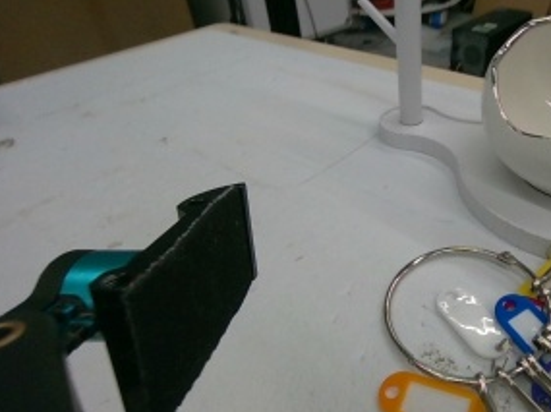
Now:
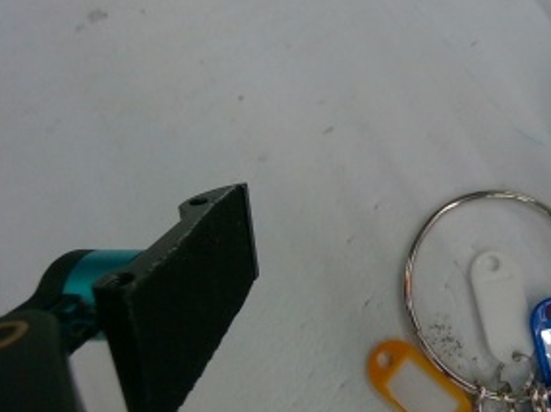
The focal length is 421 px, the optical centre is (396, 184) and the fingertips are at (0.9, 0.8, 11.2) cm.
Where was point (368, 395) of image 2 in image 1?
out of view
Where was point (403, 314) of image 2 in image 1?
[396, 353]
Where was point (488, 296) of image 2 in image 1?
[458, 319]
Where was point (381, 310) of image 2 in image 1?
[377, 358]
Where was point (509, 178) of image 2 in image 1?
[440, 245]
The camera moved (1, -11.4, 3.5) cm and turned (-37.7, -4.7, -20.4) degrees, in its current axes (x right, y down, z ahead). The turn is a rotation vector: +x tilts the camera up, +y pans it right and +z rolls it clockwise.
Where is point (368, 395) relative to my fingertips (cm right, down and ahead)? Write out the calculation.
In image 1: out of view, so can't triangulate
Depth: about 16.9 cm
Right of the camera = (x - centre x) * depth / focal length = (368 - 396) * 16.9 / 421 = -1.1 cm
Down from the camera = (y - centre y) * depth / focal length = (395 - 184) * 16.9 / 421 = 8.5 cm
Offset = (right, down, depth) - fingertips = (-1.1, 8.5, 16.9) - (0.9, 0.8, 11.2) = (-2.0, 7.7, 5.7) cm
Would closing now pinch that exact spot? no
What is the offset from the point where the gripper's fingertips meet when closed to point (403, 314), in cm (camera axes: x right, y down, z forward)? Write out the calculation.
In image 1: (396, 353)
Lens distortion: small
With the camera's turn undone = (396, 353) rotated by (37.7, 4.7, 20.4) degrees = (423, 66)
Disparity in y = 66 - 314 = -248 px
Pixels from centre = 66 - 184 = -118 px
Depth = (focal length * move down - pixels from centre * move ahead) / disparity = (421 * (-11.4) - (-118) * 3.5) / (-248) = (-4799.4 - (-413)) / (-248) = -4386.4 / (-248) = 17.7 cm
Right of the camera = (x - centre x) * depth / focal length = (403 - 396) * 17.7 / 421 = 0.3 cm
Down from the camera = (y - centre y) * depth / focal length = (314 - 184) * 17.7 / 421 = 5.5 cm
Offset = (right, down, depth) - fingertips = (0.3, 5.5, 17.7) - (0.9, 0.8, 11.2) = (-0.6, 4.7, 6.5) cm
Would closing now pinch that exact spot? no
